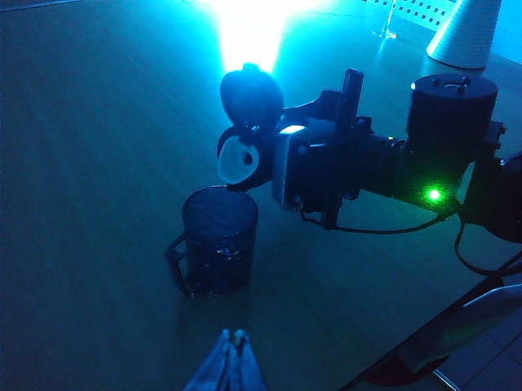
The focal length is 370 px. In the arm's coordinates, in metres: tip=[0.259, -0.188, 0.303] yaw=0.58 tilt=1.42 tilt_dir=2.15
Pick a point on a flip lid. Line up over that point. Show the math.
Flip lid: pixel (251, 98)
Spot straight below the gripper: below the picture
Offset right in the picture ≈ -0.008 m
Offset up in the picture ≈ 0.255 m
Picture right, in the arm's axes = (cos(yaw), sin(yaw)) = (cos(0.58), sin(0.58)) = (0.836, 0.548)
Picture up, in the arm's axes = (-sin(yaw), cos(yaw)) = (-0.548, 0.836)
Move = offset right × picture right + offset up × picture up = -0.008 × (0.836, 0.548) + 0.255 × (-0.548, 0.836) = (-0.146, 0.209) m
New position = tip + move = (0.259, -0.188) + (-0.146, 0.209) = (0.113, 0.021) m
Distance to move = √((-0.146)² + 0.209²) = 0.255 m
Lined up to begin with (within 0.02 m)? 0.255 ≥ 0.02, so no
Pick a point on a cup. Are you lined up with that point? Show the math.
Cup: pixel (218, 248)
Spot straight below the gripper: below the picture
Offset right in the picture ≈ -0.043 m
Offset up in the picture ≈ 0.205 m
Picture right, in the arm's axes = (cos(yaw), sin(yaw)) = (cos(0.58), sin(0.58)) = (0.836, 0.548)
Picture up, in the arm's axes = (-sin(yaw), cos(yaw)) = (-0.548, 0.836)
Move = offset right × picture right + offset up × picture up = -0.043 × (0.836, 0.548) + 0.205 × (-0.548, 0.836) = (-0.148, 0.148) m
New position = tip + move = (0.259, -0.188) + (-0.148, 0.148) = (0.111, -0.040) m
Distance to move = √((-0.148)² + 0.148²) = 0.209 m
Lined up (within 0.02 m)? 0.209 ≥ 0.02, so no
